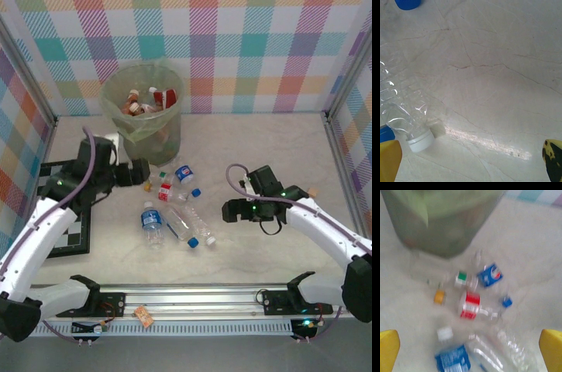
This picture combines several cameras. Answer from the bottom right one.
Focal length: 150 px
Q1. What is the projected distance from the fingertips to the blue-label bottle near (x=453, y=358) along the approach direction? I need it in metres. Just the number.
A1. 0.110

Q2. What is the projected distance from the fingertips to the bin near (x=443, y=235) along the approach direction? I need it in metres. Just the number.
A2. 0.208

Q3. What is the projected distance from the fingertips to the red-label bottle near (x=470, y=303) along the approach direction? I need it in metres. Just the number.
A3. 0.191

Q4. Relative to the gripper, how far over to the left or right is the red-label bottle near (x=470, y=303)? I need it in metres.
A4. 0.005 right

